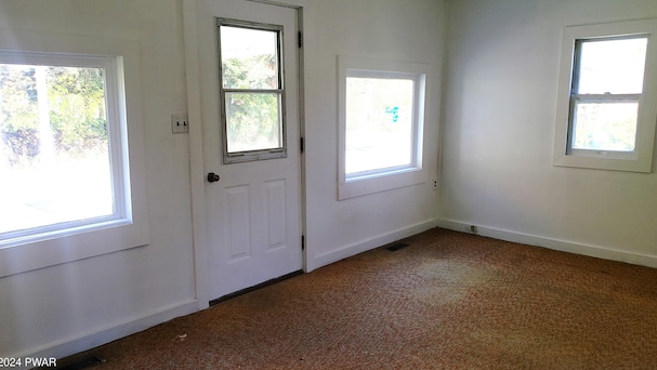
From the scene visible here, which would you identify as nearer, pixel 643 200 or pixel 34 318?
pixel 34 318

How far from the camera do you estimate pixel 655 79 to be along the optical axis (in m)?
3.88

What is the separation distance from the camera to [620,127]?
13.6 ft

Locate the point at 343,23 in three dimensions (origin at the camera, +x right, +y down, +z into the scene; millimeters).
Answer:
(128, -1361, 4073)

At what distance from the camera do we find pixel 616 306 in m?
3.33

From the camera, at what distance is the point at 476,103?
4962 millimetres

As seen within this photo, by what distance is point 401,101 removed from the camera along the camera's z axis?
4.85 metres

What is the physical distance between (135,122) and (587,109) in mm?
3758

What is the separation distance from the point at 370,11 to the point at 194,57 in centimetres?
187

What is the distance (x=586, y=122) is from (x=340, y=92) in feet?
7.37

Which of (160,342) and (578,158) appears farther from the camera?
(578,158)

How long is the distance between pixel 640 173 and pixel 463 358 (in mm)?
2550

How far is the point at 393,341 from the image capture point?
2.88 meters

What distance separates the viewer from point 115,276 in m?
2.88

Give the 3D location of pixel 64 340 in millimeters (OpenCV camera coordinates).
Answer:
(-1467, 863, 2710)

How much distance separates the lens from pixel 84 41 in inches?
103

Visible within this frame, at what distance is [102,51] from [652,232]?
436cm

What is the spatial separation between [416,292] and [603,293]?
1376mm

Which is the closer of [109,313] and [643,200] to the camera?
[109,313]

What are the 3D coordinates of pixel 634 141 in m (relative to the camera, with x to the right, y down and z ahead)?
(2.60, -0.37, 4.07)

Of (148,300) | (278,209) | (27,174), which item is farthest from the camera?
(278,209)

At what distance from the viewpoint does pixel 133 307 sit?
9.77ft

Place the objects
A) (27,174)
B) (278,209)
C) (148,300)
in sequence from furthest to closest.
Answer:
(278,209) → (148,300) → (27,174)
